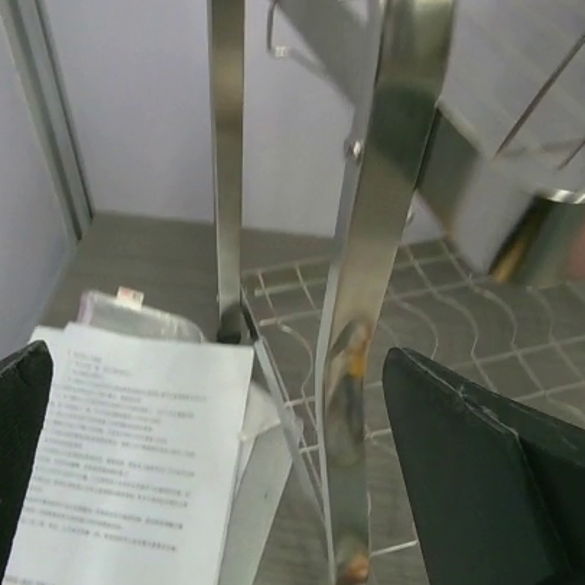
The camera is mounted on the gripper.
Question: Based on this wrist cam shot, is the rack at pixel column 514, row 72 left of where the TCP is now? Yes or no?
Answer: no

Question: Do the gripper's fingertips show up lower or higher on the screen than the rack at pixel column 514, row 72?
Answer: lower

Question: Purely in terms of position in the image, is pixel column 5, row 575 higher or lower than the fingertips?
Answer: lower

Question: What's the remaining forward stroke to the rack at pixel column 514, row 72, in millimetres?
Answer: approximately 358 millimetres

